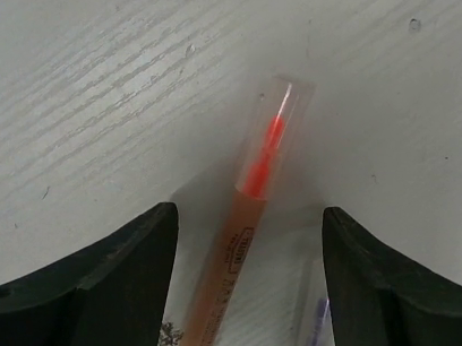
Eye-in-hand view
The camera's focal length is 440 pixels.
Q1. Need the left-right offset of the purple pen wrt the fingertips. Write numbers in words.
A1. one inch right

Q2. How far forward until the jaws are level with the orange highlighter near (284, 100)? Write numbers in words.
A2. one inch

